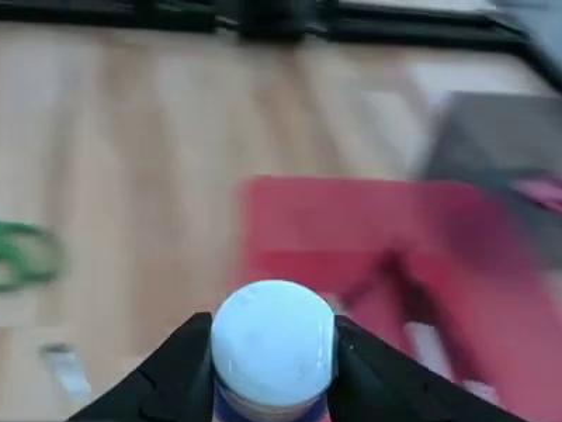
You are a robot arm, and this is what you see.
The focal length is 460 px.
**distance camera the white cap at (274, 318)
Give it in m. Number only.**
0.091

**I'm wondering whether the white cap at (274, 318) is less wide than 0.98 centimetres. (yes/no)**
no

